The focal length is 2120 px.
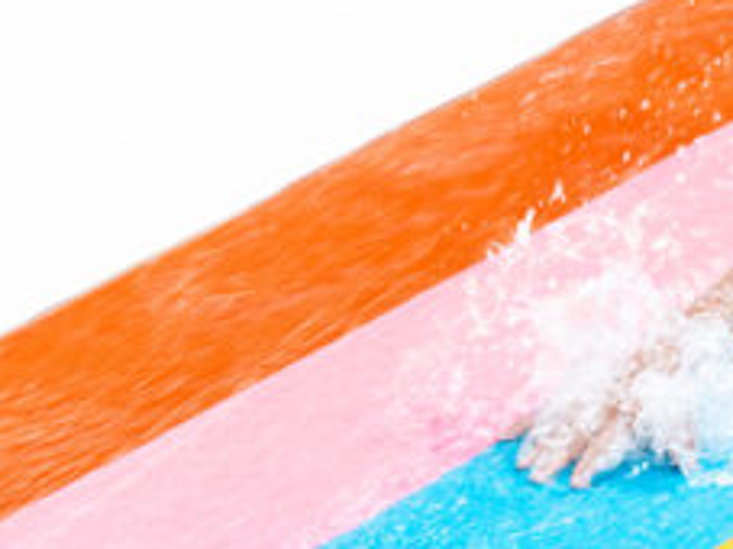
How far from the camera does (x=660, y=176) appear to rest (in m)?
3.55

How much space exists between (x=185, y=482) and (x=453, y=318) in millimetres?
526

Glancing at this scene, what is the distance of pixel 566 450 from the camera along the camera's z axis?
277 centimetres

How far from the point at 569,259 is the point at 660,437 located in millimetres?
669

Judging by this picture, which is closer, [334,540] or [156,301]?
[334,540]

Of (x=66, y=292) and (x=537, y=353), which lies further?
(x=66, y=292)

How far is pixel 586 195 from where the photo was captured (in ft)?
11.6

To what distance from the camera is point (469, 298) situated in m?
3.32

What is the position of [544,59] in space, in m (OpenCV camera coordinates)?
(0.35, -0.42, 4.17)

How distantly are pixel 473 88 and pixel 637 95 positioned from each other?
0.40 meters

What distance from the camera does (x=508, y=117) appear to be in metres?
3.91

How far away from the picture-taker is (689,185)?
3.49 m

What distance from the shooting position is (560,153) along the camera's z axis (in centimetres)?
370

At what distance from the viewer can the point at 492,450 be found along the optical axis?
9.43 ft

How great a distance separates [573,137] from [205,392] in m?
0.91

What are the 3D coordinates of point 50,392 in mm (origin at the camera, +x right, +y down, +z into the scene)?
(-487, 183, 3324)

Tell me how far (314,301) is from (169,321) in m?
0.24

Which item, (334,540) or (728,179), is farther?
(728,179)

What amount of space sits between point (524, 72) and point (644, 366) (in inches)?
55.2

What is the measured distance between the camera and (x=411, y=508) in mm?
2788

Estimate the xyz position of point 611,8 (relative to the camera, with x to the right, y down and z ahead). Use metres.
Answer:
(0.52, -0.56, 4.46)
